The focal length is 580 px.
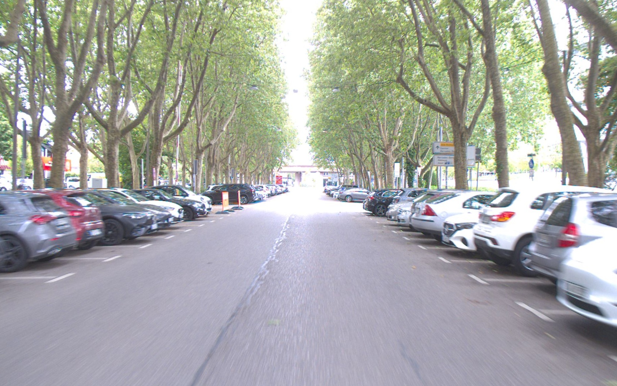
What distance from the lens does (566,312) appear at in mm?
7065

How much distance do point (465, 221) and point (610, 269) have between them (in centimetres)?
735

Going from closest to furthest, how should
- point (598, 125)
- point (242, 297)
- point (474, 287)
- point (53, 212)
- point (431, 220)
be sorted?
point (242, 297) → point (474, 287) → point (53, 212) → point (431, 220) → point (598, 125)

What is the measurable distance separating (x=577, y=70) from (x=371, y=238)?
25.4 m

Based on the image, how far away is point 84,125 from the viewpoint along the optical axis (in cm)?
4503

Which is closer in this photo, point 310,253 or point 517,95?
point 310,253

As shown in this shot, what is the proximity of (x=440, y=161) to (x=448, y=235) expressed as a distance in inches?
898

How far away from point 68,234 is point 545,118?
165 feet

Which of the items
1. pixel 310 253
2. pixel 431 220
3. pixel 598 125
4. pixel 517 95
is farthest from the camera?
pixel 517 95

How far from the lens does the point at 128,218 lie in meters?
15.2

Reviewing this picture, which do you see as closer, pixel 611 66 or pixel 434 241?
pixel 434 241

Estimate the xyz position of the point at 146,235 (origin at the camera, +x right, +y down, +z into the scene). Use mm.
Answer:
(-4233, 1045, 15261)

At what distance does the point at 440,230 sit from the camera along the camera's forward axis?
15.5 meters

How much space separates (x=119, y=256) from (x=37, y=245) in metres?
2.31

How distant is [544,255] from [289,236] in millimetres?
9811

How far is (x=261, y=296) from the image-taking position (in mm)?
7803

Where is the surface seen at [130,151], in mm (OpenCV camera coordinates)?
(-18128, -3996, 59511)

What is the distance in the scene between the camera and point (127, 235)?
15.1 m

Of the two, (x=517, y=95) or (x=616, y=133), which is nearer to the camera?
(x=616, y=133)

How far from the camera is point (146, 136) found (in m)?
62.8

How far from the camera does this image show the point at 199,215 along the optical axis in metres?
25.4

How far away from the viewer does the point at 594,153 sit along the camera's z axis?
3047 centimetres

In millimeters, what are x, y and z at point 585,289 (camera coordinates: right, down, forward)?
(2908, 960, 6029)
